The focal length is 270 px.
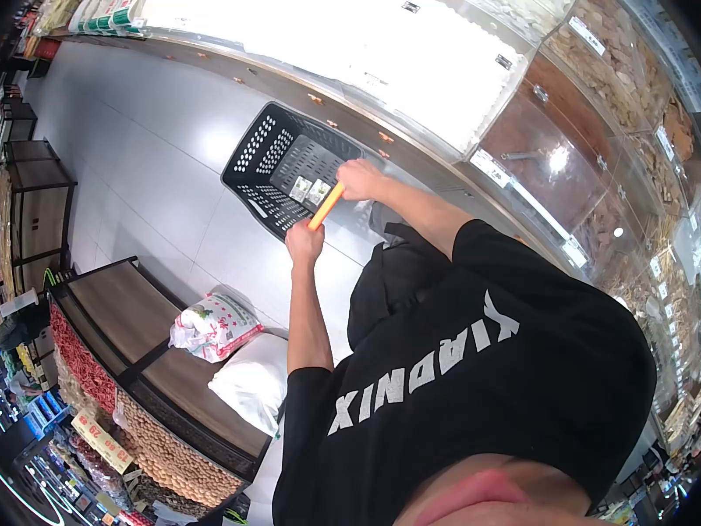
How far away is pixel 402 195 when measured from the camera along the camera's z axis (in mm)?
456

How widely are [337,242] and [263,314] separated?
0.664 m

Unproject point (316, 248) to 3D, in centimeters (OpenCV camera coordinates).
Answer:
(-7.3, -3.2, 58.3)

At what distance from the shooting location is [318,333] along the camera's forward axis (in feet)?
1.563

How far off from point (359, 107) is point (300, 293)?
20.09 inches

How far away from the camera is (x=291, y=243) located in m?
0.584

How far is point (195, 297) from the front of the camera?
168.9 centimetres

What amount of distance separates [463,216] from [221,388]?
1.414 meters

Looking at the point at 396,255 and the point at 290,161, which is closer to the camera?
the point at 396,255

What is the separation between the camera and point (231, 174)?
96.4 centimetres

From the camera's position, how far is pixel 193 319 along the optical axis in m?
1.318

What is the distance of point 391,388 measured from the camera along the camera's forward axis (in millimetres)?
271

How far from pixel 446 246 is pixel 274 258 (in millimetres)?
1302

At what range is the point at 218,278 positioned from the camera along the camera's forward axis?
1.632m

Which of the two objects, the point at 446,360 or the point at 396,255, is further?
the point at 396,255

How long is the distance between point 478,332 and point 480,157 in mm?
420

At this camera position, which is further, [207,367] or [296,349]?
[207,367]

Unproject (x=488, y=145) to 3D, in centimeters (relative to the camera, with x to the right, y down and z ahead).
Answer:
(30.2, -25.5, 49.3)

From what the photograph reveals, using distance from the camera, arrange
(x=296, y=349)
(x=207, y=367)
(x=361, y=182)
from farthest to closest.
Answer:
(x=207, y=367) → (x=361, y=182) → (x=296, y=349)

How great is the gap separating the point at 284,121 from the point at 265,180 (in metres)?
0.330

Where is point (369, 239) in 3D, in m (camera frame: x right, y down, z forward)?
(0.100, -0.126, 1.448)

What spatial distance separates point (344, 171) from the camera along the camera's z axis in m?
0.549

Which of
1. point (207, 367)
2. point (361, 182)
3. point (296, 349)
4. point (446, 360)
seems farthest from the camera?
point (207, 367)
